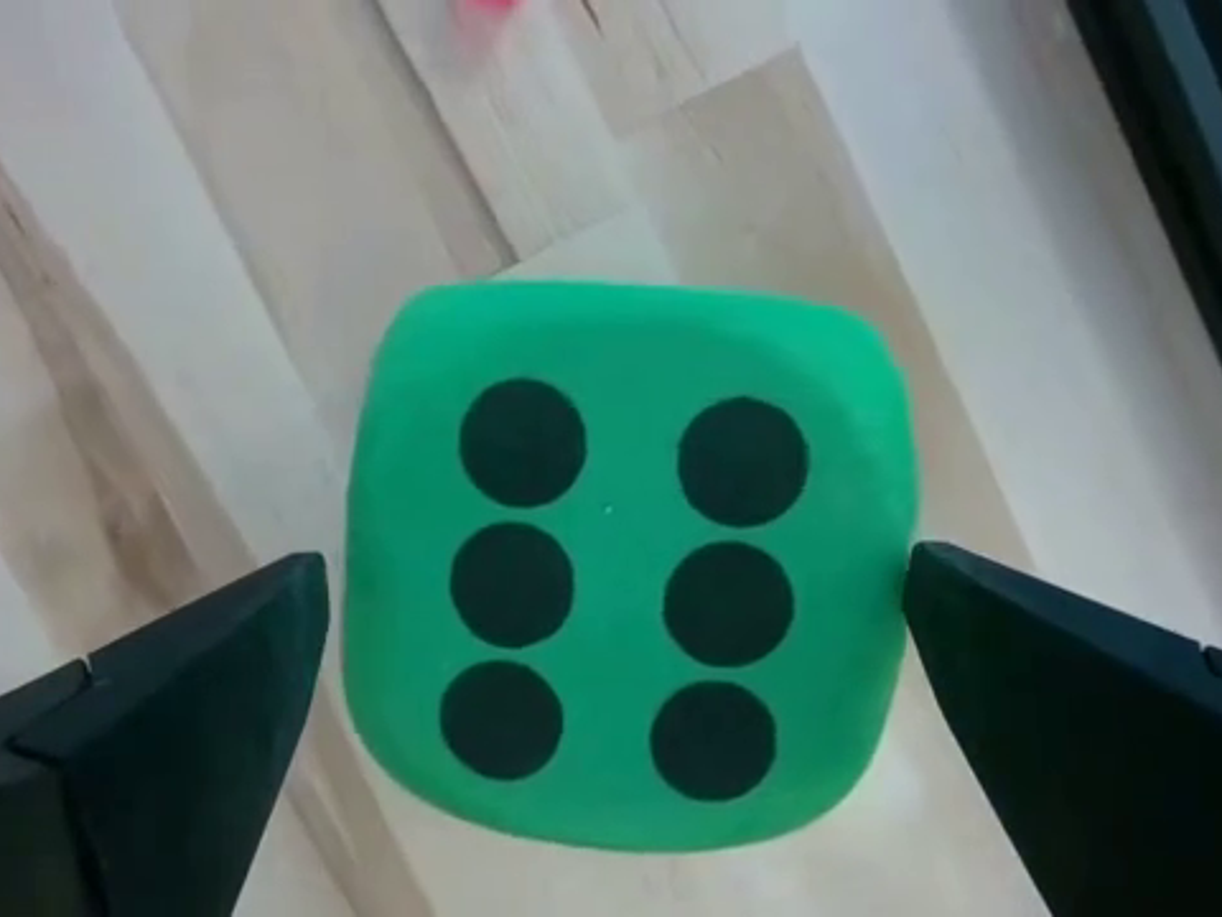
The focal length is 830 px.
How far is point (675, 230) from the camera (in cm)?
18.2
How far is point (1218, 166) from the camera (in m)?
0.16
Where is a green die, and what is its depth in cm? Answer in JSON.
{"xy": [632, 492], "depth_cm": 10.5}
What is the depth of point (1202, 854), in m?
0.06
